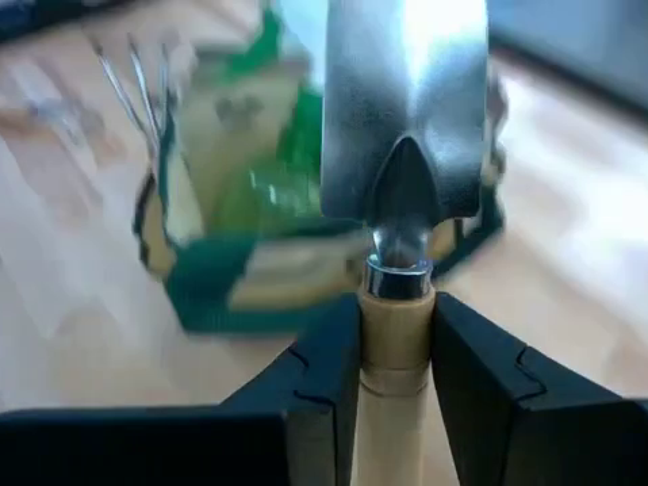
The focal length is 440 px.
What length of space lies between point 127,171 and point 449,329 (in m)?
0.402

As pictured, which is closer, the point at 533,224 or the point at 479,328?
the point at 479,328

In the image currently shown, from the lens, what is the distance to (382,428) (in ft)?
0.335

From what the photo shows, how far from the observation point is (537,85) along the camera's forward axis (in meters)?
0.457

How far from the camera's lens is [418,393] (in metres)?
0.100

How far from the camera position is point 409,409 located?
100 mm

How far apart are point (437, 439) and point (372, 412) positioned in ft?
0.596

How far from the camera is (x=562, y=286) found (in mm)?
313

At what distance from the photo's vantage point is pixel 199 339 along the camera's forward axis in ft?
1.025

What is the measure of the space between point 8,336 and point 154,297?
0.328 feet

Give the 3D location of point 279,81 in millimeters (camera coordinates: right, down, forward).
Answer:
(-25, -92, 253)

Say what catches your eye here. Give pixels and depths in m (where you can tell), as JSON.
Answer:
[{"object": "trowel", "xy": [402, 149], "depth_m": 0.085}, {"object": "gardening bag", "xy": [295, 203]}]

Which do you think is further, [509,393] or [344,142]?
[344,142]

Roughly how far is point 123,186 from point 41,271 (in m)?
0.097

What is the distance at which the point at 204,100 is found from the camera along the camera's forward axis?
24.9 centimetres

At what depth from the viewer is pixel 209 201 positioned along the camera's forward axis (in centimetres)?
24.0

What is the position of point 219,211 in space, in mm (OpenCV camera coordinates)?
(-54, -17, 238)

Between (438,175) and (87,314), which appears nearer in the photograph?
(438,175)
